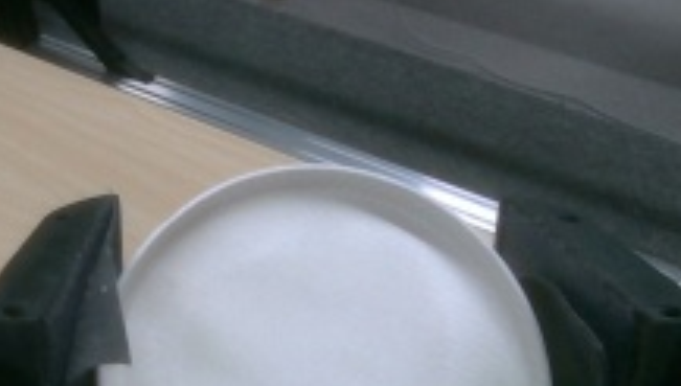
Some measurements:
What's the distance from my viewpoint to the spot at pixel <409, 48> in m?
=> 1.73
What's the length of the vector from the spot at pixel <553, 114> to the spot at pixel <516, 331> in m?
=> 1.59
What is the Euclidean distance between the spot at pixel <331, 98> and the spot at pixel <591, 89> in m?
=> 0.61
